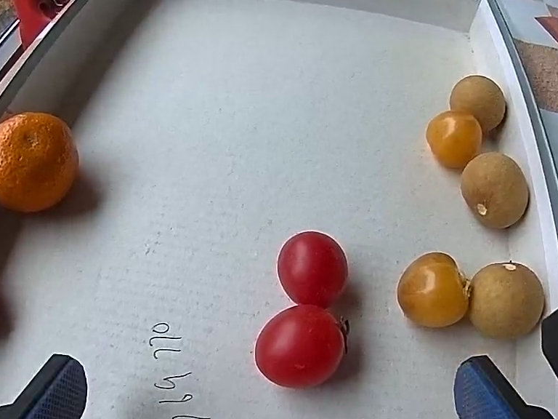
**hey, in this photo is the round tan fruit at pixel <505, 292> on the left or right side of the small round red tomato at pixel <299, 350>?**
Right.

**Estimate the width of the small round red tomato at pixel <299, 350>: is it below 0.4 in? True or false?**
False.

